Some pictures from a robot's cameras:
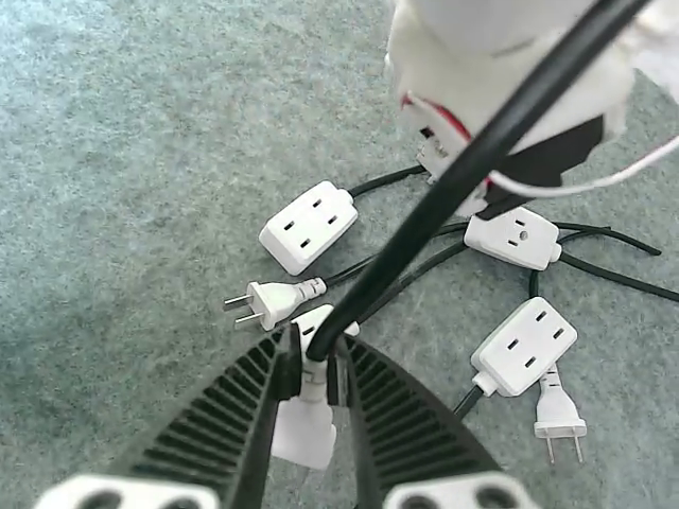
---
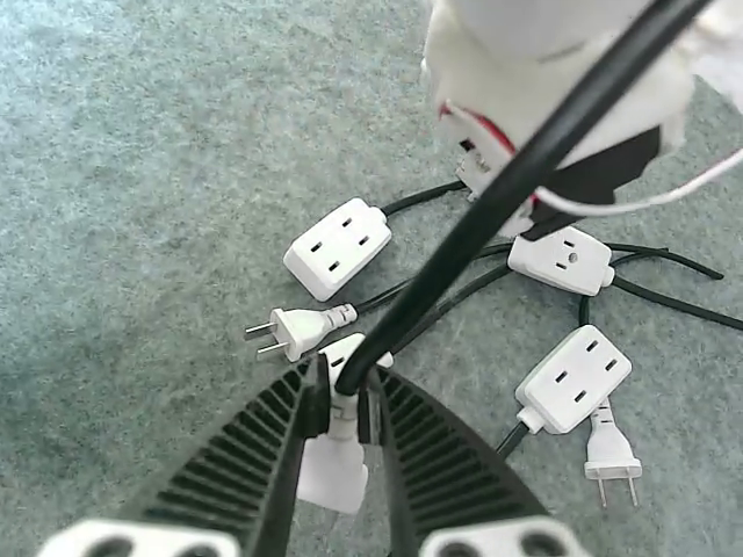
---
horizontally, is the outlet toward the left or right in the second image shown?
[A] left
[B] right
B
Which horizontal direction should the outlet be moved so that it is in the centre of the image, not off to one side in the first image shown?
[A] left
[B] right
A
